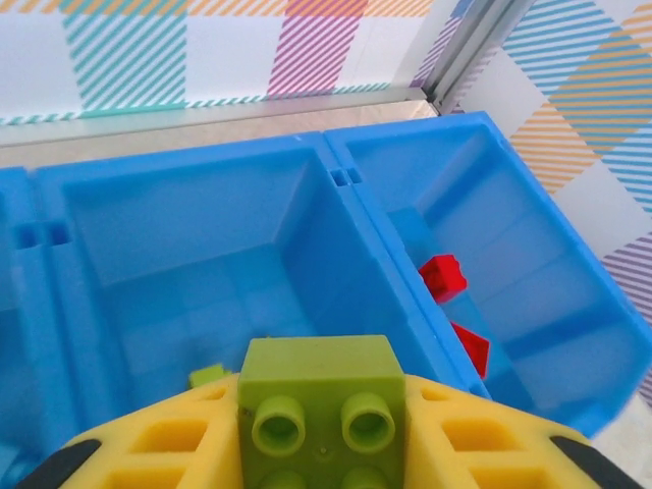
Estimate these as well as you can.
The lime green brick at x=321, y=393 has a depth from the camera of 7 centimetres.
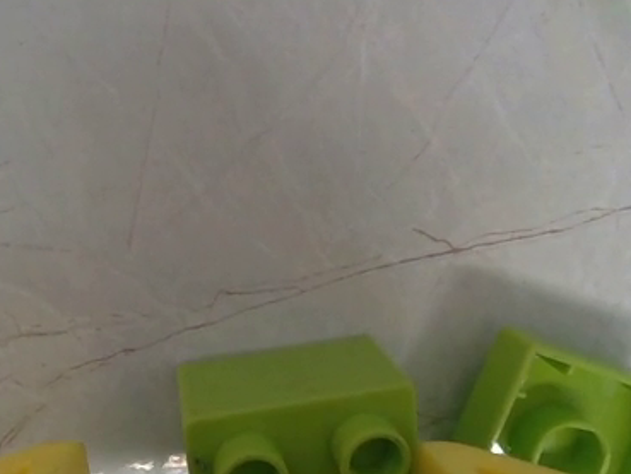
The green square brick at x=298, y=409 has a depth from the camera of 9 centimetres.
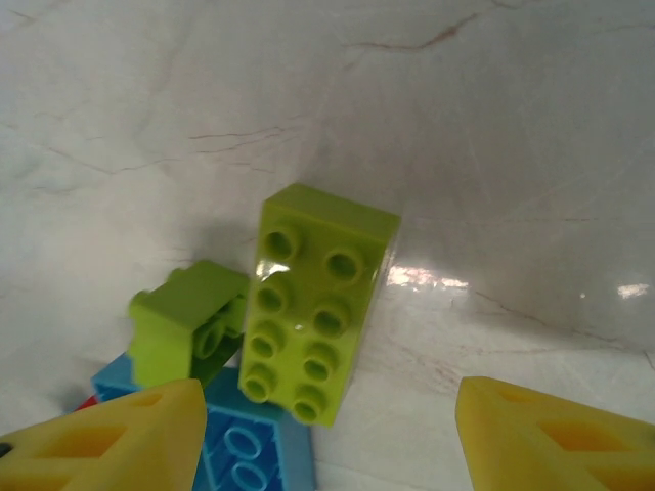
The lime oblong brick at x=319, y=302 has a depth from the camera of 10 centimetres.
